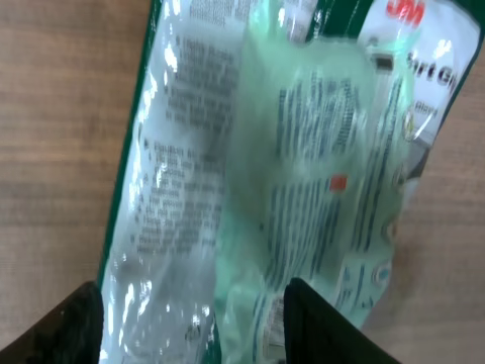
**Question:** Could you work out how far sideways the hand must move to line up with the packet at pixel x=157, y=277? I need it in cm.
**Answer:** 1.3 centimeters left.

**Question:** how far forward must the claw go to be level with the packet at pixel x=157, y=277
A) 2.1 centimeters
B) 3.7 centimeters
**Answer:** A)

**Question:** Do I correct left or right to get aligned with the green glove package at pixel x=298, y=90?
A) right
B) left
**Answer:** A)

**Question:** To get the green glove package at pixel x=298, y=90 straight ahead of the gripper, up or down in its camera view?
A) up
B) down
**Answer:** A)

